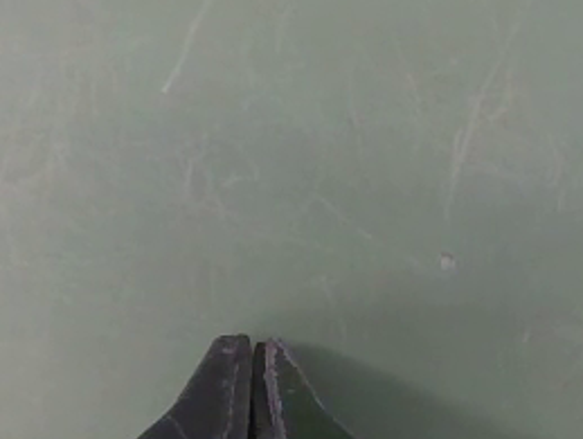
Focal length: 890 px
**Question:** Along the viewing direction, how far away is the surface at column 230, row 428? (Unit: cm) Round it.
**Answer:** It's about 10 cm away.

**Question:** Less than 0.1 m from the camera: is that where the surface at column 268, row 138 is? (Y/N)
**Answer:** N

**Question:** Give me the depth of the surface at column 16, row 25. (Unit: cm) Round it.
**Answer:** Its depth is about 16 cm.

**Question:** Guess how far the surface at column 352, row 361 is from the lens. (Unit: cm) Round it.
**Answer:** Approximately 14 cm.

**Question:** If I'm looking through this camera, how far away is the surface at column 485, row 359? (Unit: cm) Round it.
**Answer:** Close to 14 cm.

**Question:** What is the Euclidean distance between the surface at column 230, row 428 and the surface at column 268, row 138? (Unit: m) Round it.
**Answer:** Roughly 0.06 m in a straight line.

